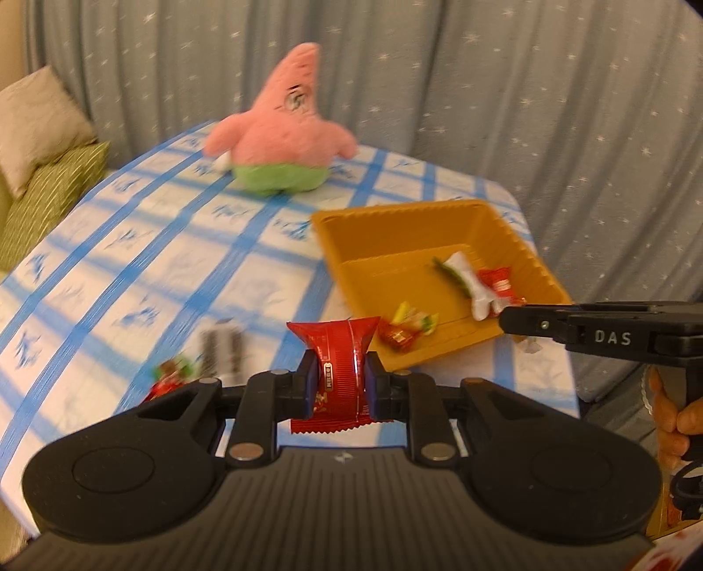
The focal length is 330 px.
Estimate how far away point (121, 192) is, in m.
0.473
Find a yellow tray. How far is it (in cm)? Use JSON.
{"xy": [379, 251], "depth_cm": 43.1}
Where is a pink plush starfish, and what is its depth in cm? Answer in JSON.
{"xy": [281, 129], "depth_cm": 42.7}
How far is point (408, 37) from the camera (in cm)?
52.7
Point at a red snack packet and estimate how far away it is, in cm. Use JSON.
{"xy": [340, 344], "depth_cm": 15.4}
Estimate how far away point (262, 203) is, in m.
0.496
